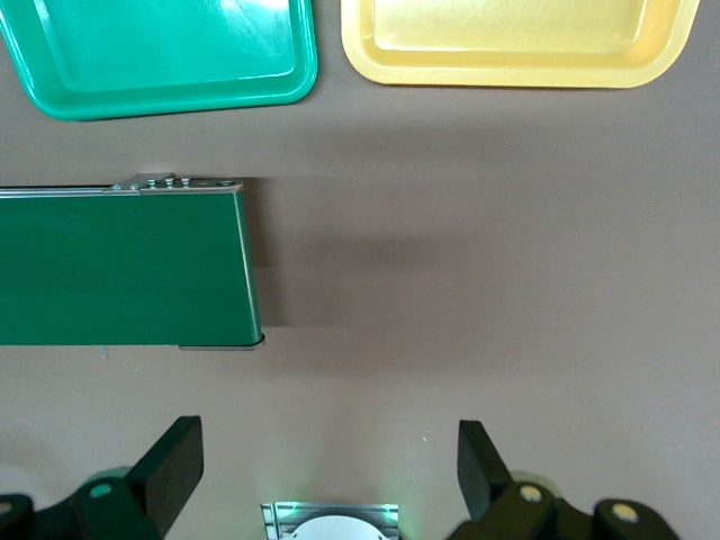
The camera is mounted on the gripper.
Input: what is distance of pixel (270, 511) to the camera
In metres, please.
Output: 0.630 metres
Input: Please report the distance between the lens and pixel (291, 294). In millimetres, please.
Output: 472 millimetres
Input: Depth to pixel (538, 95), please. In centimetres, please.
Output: 37.5 centimetres
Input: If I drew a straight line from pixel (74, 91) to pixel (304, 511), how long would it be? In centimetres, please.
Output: 59.0 centimetres
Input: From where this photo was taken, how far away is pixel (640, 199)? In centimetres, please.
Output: 41.1 centimetres
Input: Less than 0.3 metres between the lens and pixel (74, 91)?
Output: no
